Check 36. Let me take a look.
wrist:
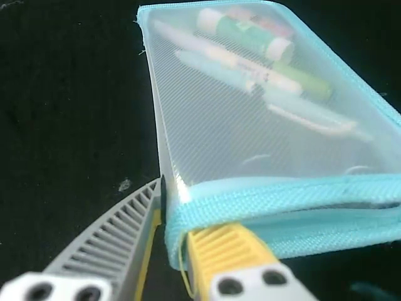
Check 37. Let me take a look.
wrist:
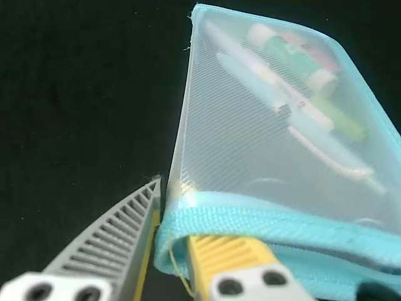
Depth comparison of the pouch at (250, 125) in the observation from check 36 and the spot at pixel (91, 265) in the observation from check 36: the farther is the pouch at (250, 125) in the observation from check 36.
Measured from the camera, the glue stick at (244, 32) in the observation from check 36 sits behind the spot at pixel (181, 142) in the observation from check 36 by 7.0 cm.
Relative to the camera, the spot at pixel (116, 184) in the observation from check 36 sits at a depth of 24.8 cm.
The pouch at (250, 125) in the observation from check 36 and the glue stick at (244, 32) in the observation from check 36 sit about 9.4 cm from each other.
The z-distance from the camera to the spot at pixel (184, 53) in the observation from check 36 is 22.3 cm.
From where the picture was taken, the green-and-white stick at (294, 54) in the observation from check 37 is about 23.9 cm away.
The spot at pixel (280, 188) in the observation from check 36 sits 10.8 cm from the camera.
